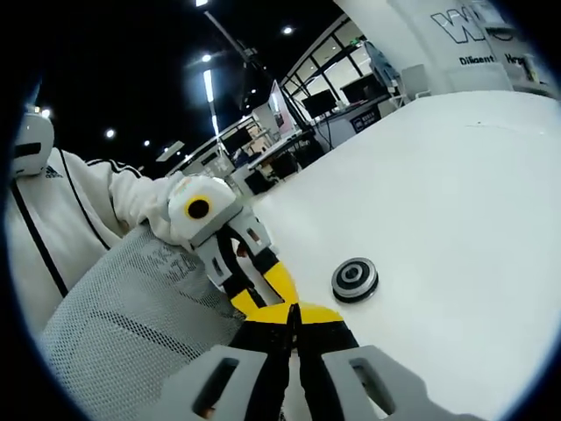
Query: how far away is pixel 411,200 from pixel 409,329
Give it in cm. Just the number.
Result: 16.9
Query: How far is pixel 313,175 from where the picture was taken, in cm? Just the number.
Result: 51.1
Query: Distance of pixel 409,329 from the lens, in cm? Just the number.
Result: 9.7
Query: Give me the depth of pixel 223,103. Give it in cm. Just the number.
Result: 359.4
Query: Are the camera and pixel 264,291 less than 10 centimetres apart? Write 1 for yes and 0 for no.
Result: 0
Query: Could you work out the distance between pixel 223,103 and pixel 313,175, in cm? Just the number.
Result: 428.5
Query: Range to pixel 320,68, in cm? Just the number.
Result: 307.1
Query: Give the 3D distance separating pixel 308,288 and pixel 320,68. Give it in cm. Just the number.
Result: 440.2
